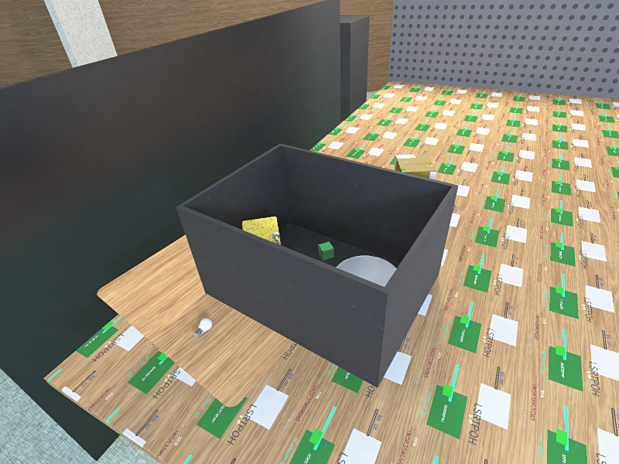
Depth-wise, the cube seen at (x=326, y=250) or the spot at pixel (x=155, y=338): which comes first? Answer: the spot at pixel (x=155, y=338)
How far is the bulb seen at (x=203, y=327) from me, looking through this camera? Answer: 67 cm
How far away from the viewer does the spot at pixel (x=294, y=216) sit? Answer: 92 cm
Between the spot at pixel (x=234, y=281) and the spot at pixel (x=384, y=320), what's the distance? Answer: 30 cm
